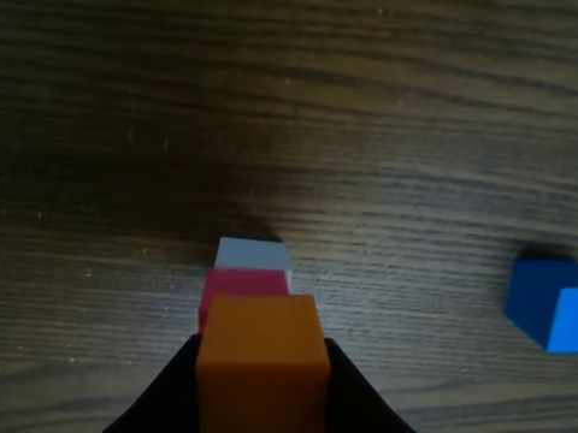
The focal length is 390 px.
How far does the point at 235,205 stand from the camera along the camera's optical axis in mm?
150

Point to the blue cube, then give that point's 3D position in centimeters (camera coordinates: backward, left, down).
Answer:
[571, 306], at (-14.5, -9.9, 3.2)

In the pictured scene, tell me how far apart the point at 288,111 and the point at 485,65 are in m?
0.073

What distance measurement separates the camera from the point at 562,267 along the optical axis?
0.160 m

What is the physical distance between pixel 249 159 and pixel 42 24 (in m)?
0.085

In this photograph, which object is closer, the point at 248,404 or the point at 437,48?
the point at 248,404

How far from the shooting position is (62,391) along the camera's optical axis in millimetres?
164

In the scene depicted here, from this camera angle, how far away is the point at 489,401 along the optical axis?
0.616 ft

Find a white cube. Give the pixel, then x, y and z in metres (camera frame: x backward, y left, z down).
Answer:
(251, 254), at (-0.140, 0.014, 0.014)

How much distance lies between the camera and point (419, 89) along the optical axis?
5.77 inches

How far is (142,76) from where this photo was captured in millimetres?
135

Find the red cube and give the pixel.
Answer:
[241,289]

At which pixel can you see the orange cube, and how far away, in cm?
(260, 337), 8.5 cm

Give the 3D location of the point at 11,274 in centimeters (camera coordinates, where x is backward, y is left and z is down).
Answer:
(-14.8, 11.2, 2.4)

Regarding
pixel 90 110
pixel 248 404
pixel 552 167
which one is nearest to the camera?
pixel 248 404

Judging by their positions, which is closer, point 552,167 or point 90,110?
point 90,110

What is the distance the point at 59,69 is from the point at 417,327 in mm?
174

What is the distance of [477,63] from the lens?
14.6 centimetres

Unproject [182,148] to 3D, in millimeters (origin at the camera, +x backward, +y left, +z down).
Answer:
(-143, 40, -25)

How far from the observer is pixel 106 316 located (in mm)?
157

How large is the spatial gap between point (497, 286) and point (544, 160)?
5.4 cm
